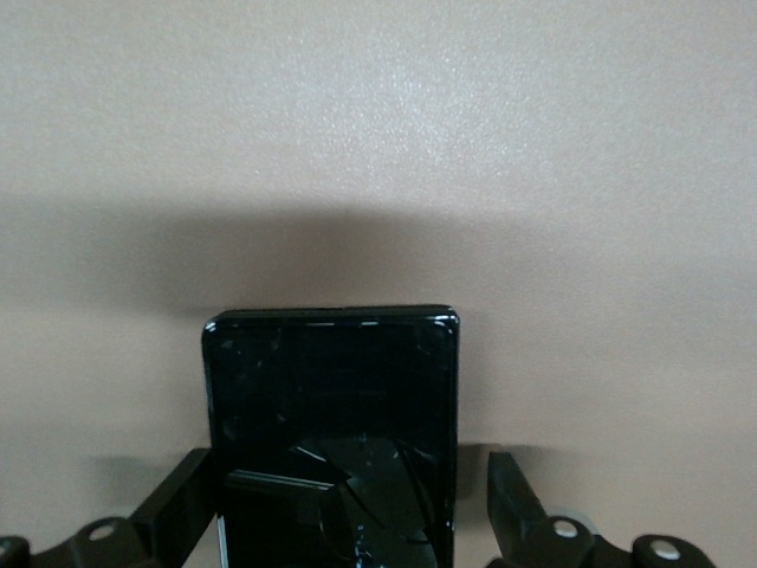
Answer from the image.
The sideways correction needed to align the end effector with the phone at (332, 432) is 0.3 centimetres to the left.
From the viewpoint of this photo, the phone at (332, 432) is 12.9 centimetres away.
